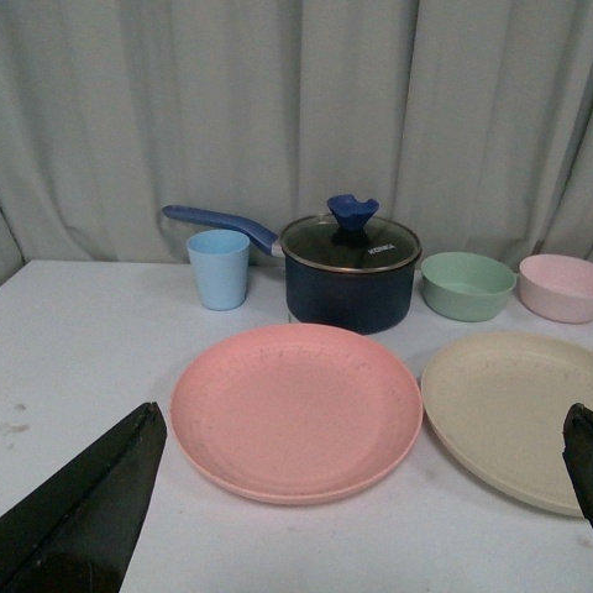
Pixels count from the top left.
Operator: Judging by the image, how wide do you think the pink plate at (297,413) is in inches? A rough figure will do. Answer in JSON.
Robot: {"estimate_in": 9}
